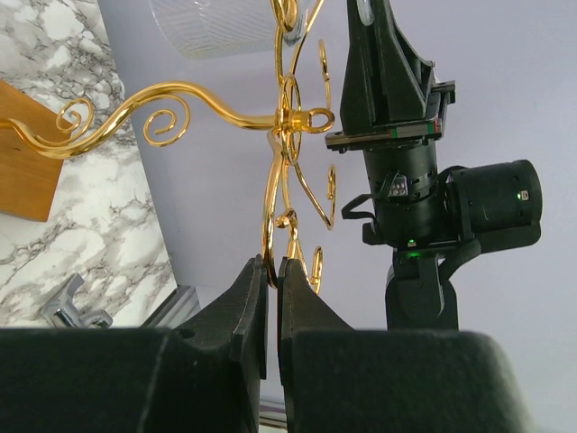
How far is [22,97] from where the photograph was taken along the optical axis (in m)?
0.364

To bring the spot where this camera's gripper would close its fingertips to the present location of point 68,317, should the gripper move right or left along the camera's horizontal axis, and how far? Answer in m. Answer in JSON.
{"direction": "left", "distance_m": 0.257}

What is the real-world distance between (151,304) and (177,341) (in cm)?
61.3

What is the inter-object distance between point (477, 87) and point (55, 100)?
500 mm

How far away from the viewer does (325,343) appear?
3.3 cm

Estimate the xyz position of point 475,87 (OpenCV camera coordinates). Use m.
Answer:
(0.218, -0.158, 0.416)

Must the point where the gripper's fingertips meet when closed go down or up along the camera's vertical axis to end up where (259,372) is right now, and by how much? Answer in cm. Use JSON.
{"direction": "down", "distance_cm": 2.0}

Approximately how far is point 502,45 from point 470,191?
0.224m

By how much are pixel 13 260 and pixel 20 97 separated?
0.171 metres

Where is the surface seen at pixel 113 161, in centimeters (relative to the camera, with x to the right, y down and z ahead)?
(-25.6, -8.6, 50.4)

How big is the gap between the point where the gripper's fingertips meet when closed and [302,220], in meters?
0.417

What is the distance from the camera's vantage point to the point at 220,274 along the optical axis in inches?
26.24

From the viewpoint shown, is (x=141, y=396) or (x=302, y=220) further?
(x=302, y=220)

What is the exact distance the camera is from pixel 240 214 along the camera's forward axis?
593mm

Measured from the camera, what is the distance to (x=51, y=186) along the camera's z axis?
39.1 cm

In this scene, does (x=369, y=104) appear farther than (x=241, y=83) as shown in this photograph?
No

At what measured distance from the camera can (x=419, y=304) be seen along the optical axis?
30.7cm

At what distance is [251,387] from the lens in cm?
7.4

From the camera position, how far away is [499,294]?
1.706 feet

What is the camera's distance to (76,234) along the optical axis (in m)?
0.447

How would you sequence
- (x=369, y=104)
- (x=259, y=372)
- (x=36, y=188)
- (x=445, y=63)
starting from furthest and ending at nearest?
1. (x=445, y=63)
2. (x=36, y=188)
3. (x=369, y=104)
4. (x=259, y=372)

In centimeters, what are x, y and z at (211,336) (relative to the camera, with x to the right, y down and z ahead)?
(-1.6, 2.3, 6.9)

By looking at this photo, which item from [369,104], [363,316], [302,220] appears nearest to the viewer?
[369,104]

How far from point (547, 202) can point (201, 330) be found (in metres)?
0.508

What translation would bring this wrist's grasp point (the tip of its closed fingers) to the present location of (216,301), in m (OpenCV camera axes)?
(-0.013, 0.003, -0.054)

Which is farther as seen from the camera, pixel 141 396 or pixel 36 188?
pixel 36 188

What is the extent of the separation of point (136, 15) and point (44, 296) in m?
0.394
